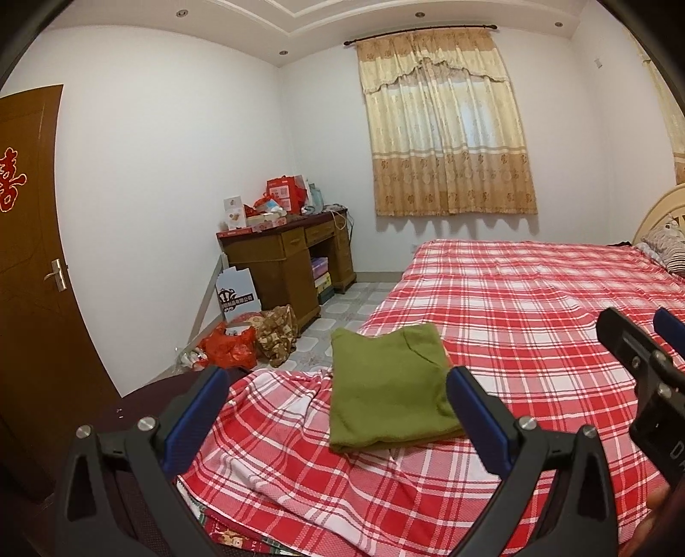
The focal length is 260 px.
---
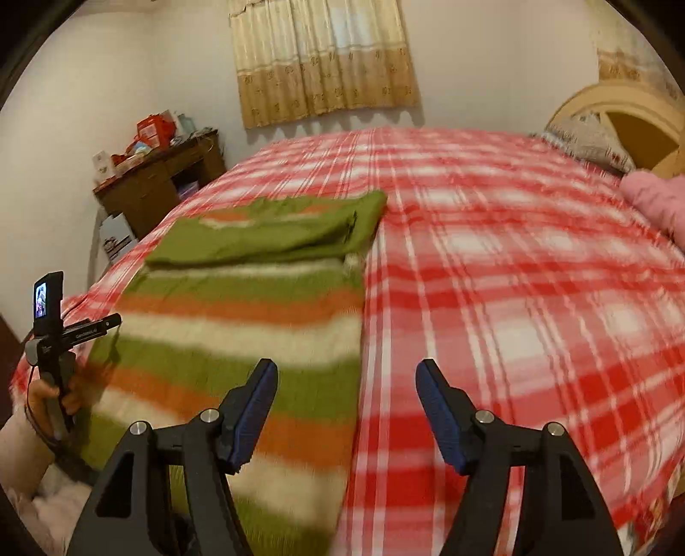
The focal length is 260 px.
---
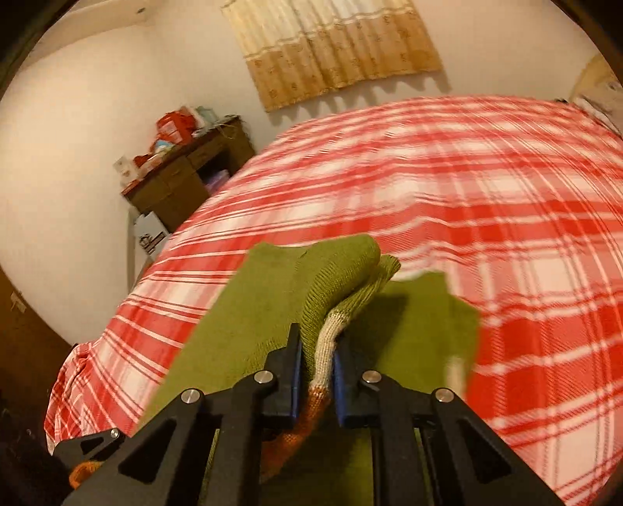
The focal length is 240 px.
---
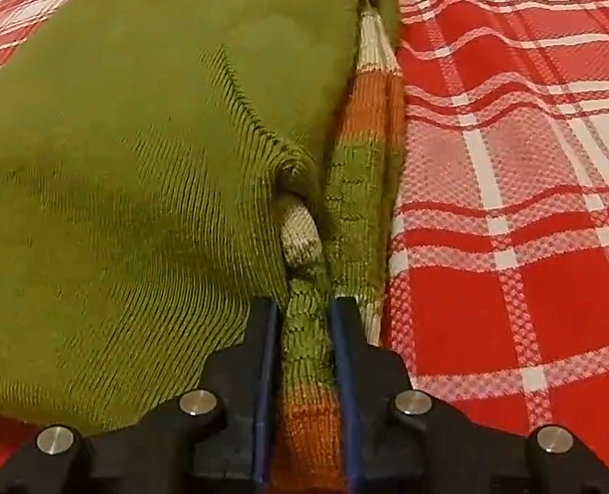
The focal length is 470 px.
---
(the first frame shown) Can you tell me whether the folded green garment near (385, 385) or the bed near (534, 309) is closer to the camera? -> The folded green garment is nearer.
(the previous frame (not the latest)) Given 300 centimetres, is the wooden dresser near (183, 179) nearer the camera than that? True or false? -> true
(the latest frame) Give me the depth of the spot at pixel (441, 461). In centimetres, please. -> Close to 7 centimetres.
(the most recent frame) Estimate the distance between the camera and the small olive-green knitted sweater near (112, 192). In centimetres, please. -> Maybe 13 centimetres.
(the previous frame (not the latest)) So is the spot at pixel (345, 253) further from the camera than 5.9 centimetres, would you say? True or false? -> true
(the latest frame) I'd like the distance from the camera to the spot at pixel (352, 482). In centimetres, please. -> Close to 7 centimetres.
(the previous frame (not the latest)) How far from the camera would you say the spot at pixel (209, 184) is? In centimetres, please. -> The spot at pixel (209, 184) sits about 172 centimetres away.
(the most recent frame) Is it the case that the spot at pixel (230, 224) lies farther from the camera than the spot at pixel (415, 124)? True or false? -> false
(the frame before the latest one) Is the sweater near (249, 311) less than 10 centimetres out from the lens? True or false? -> false
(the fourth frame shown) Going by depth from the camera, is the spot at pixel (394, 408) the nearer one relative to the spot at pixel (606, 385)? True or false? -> true
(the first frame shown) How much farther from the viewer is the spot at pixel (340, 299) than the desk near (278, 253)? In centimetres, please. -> About 68 centimetres.
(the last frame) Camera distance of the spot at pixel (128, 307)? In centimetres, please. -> Around 12 centimetres.
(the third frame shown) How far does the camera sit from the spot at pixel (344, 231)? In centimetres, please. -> Close to 29 centimetres.
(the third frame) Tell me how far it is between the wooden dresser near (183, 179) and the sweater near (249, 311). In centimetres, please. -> Best guess: 163 centimetres.
